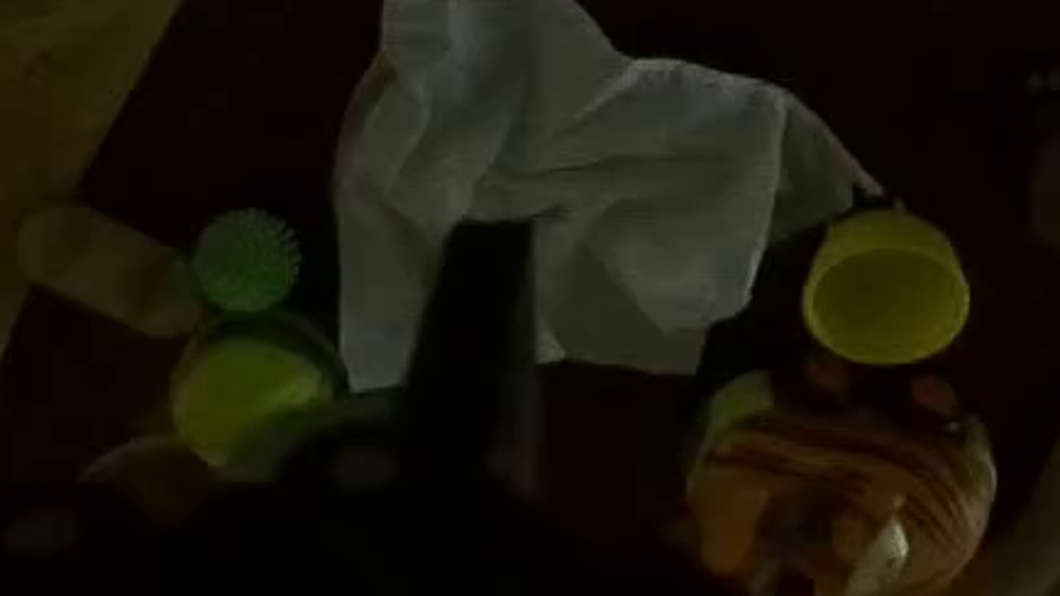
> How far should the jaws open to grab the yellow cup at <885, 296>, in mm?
Around 62 mm, I'd say.
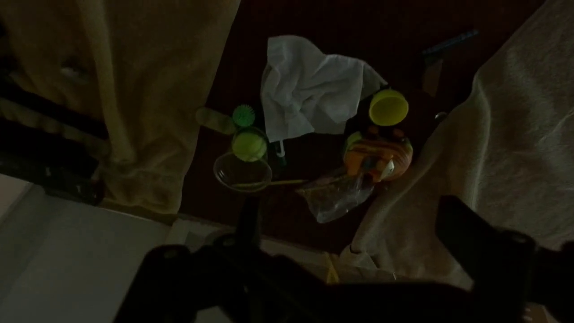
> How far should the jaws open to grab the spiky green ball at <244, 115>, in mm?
Around 39 mm, I'd say.
